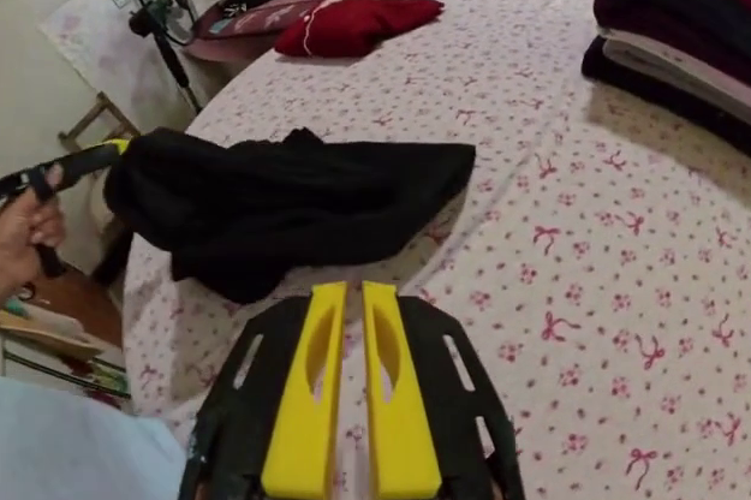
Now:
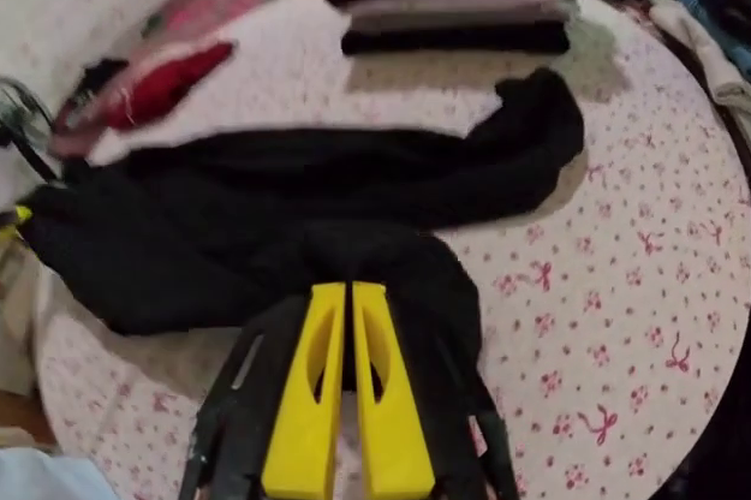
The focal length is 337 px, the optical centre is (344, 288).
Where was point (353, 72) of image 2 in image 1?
[594, 100]
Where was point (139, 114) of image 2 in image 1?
[318, 46]
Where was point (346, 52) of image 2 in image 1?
[586, 72]
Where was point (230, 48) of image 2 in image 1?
[438, 13]
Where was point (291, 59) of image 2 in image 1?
[516, 52]
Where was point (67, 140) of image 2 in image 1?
[210, 46]
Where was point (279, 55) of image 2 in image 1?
[500, 41]
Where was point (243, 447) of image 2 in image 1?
on the gripper
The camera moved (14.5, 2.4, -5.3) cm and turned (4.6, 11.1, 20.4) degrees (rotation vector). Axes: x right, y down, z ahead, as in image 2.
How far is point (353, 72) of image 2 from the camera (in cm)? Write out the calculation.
Match in image 1: (594, 100)
Lens distortion: too large to triangulate
Depth by eye ≈ 45.5 cm
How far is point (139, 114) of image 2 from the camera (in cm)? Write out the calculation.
Match in image 1: (318, 46)
Lens distortion: too large to triangulate
Depth by eye ≈ 60.8 cm
